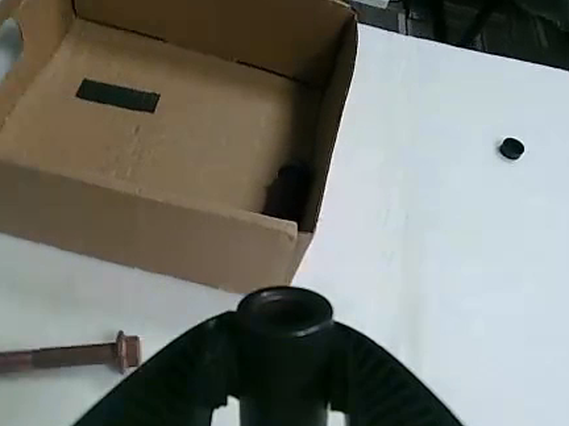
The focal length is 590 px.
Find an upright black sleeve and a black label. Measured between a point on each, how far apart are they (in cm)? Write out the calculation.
Upright black sleeve: pixel (282, 381), depth ≈ 12.5 cm
Black label: pixel (117, 96), depth ≈ 38.1 cm
Offset across the image ≈ 17.1 cm
Depth offset = 38.1 − 12.5 = 25.6 cm
Straight-line distance = √(offset across the image² + depth offset²) = √(17.1² + 25.6²) = 30.8 cm
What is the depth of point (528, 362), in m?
0.328
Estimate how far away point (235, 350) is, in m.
0.128
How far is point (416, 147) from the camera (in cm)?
41.3
